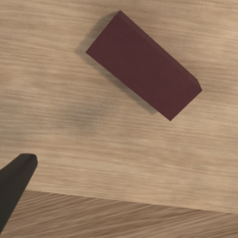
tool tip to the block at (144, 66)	115 millimeters
